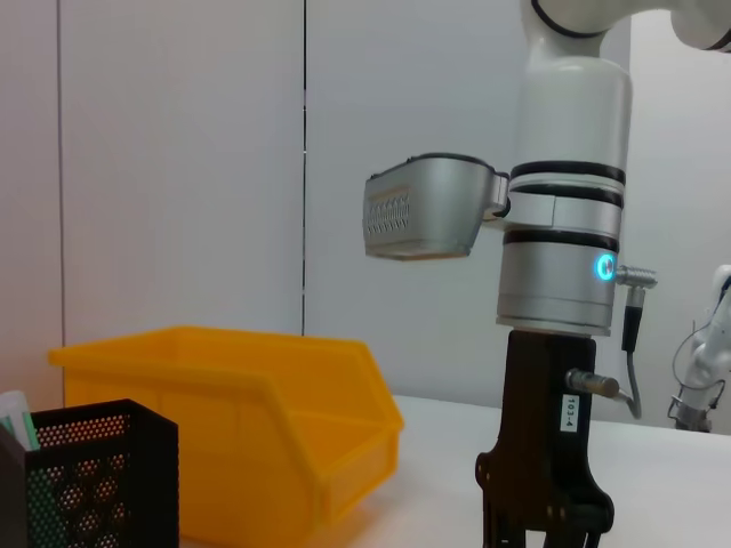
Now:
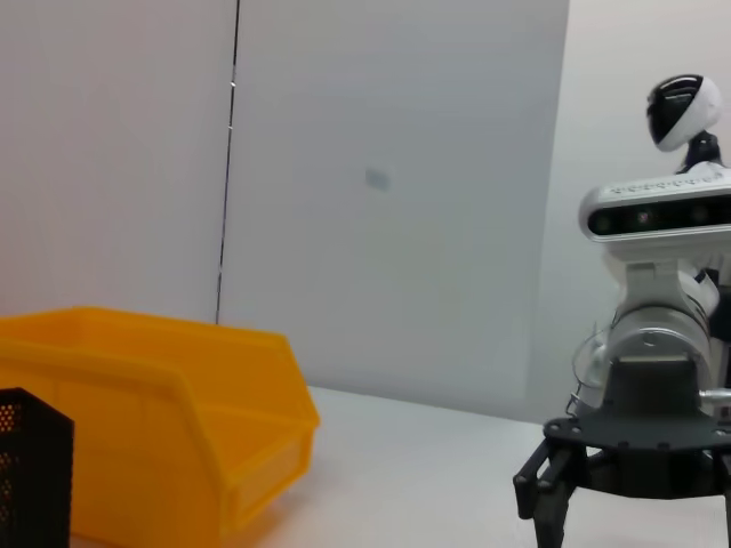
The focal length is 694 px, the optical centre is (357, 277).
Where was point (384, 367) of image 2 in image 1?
[467, 373]
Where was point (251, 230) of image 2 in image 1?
[330, 246]
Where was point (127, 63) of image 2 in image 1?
[206, 97]
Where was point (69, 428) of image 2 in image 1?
[173, 431]
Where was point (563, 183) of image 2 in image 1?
[647, 179]
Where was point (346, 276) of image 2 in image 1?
[424, 285]
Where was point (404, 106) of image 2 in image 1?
[472, 114]
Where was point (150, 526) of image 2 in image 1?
[250, 525]
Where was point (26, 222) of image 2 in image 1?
[125, 250]
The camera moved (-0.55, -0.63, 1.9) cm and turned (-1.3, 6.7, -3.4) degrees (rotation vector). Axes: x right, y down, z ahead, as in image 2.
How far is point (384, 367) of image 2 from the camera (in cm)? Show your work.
In image 1: (467, 373)
Lens distortion: small
With the camera's turn undone = (467, 373) rotated by (1.3, -6.7, 3.4) degrees = (379, 360)
Disparity in y = 360 - 367 = -7 px, too small to triangulate
Estimated depth ~ 85.2 cm
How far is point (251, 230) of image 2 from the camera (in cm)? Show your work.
In image 1: (330, 246)
Lens distortion: small
With the camera's turn undone = (330, 246) rotated by (1.3, -6.7, 3.4) degrees = (250, 226)
Disparity in y = 226 - 230 = -4 px, too small to triangulate
Estimated depth ~ 88.7 cm
